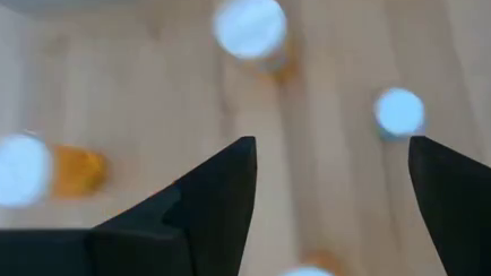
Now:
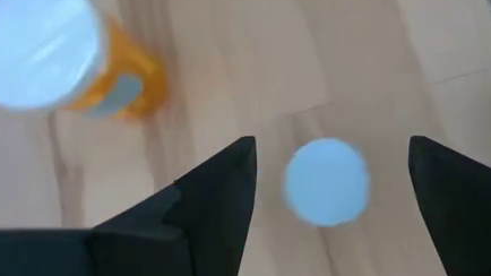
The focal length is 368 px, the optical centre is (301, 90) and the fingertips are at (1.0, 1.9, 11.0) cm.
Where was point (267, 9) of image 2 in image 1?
[364, 21]
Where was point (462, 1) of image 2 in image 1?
out of view
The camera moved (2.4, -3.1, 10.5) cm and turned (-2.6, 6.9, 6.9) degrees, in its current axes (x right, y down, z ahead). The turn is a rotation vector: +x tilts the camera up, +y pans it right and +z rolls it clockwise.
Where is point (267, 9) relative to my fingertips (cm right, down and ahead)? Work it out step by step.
Match in image 1: (364, 21)
Lens distortion: small
Without the rotation = (364, 21) rotated by (2.6, -6.9, -6.9) degrees = (310, 0)
Shift in x = 310 − 267 = 43 px
Pixels from centre = 310 − 301 = 9 px
Depth = (focal length × move right − pixels from centre × move ahead) ÷ shift = (368 × 2.4 − 9 × 10.5) ÷ 43 = (883.2 − 94.5) ÷ 43 = 788.7 ÷ 43 = 18.3 cm
Right of the camera = (x − centre x) × depth ÷ focal length = (267 − 301) × 18.3 ÷ 368 = -1.7 cm
Down from the camera = (y − centre y) × depth ÷ focal length = (9 − 90) × 18.3 ÷ 368 = -4.0 cm
Offset = (right, down, depth) − fingertips = (-1.7, -4.0, 18.3) − (1.0, 1.9, 11.0) = (-2.7, -5.9, 7.3) cm
Would closing now pinch that exact spot? no
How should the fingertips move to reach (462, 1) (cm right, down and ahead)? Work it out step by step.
Match in image 1: out of view, so can't triangulate
Depth by eye ≈ 18.3 cm
Right of the camera = (x − centre x) × depth ÷ focal length = (462 − 301) × 18.3 ÷ 368 = 8.0 cm
Down from the camera = (y − centre y) × depth ÷ focal length = (1 − 90) × 18.3 ÷ 368 = -4.4 cm
Offset = (right, down, depth) − fingertips = (8.0, -4.4, 18.3) − (1.0, 1.9, 11.0) = (7.0, -6.3, 7.3) cm
Would closing now pinch that exact spot? no
